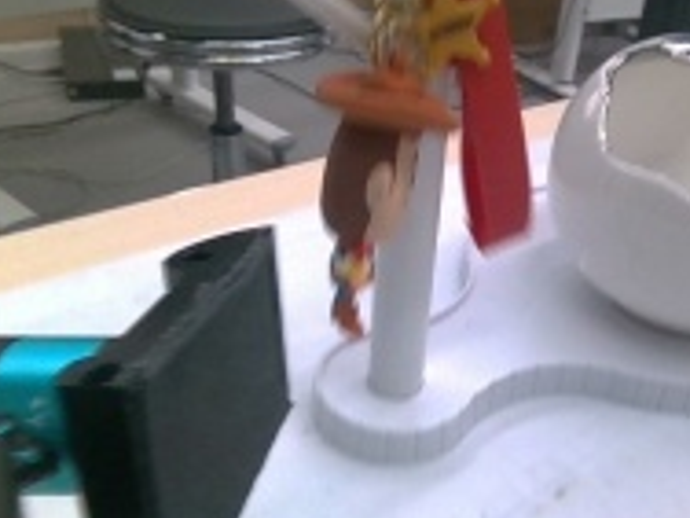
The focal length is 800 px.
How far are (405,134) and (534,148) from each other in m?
0.33

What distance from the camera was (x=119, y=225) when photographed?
0.43m

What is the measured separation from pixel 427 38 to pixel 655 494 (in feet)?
0.57

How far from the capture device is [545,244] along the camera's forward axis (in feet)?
1.24

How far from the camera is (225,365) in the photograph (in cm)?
8.9

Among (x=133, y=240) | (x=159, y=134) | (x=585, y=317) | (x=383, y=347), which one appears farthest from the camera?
(x=159, y=134)

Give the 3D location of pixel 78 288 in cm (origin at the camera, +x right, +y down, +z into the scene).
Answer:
(-10.9, 1.3, 35.9)

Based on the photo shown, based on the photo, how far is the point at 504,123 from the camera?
0.22 meters

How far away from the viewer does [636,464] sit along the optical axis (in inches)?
10.84

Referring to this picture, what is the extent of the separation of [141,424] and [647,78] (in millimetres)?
305

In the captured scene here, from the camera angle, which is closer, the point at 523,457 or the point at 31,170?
the point at 523,457

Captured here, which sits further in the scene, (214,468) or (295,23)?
(295,23)

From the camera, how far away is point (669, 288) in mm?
285

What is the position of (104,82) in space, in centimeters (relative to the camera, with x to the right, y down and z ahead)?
(-58.0, -43.6, 212.1)

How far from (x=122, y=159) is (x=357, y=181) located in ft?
5.72

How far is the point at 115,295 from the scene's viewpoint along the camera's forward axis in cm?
35.5

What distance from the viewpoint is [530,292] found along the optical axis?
0.34 meters

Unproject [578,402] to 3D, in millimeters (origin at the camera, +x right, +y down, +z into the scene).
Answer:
(91, 56, 302)

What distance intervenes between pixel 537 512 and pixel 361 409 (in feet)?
0.23

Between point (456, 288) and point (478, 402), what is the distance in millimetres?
70

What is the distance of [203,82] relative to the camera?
216.7 centimetres

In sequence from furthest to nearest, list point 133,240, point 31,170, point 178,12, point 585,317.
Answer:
point 31,170 > point 178,12 > point 133,240 > point 585,317

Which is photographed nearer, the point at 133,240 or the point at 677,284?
the point at 677,284
